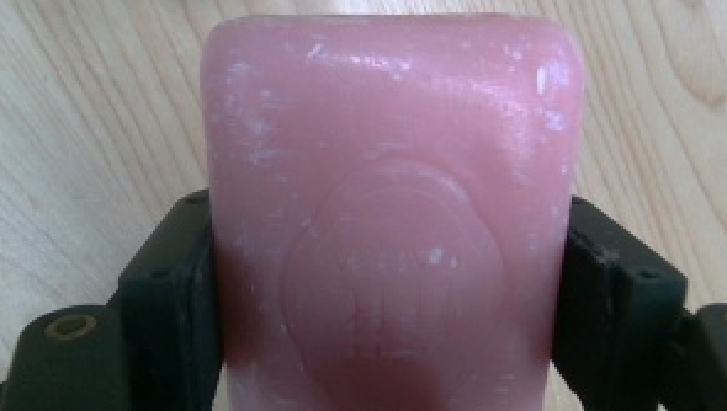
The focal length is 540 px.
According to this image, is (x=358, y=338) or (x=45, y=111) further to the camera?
(x=45, y=111)

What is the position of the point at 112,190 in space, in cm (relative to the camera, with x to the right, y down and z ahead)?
(-7.2, -0.4, 15.0)

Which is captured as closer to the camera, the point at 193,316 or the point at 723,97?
the point at 193,316

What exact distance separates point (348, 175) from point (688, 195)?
0.159 m

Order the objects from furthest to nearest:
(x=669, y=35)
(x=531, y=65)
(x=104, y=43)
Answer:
1. (x=669, y=35)
2. (x=104, y=43)
3. (x=531, y=65)

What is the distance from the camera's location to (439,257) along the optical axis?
2.75 inches

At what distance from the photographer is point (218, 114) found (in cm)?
6.5

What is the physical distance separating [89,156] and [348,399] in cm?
11.0

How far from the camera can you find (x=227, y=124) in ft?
0.214

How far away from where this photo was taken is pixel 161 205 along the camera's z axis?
0.503 feet

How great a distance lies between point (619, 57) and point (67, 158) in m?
0.165

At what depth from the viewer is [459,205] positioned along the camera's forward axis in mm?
68

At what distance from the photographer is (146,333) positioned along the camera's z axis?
66 millimetres

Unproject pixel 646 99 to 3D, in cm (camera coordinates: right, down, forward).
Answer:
(8.9, -3.3, 17.0)

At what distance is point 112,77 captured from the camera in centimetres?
14.3

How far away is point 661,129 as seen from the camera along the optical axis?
17.3cm

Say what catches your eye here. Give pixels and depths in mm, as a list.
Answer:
- soap (388, 247): 69 mm
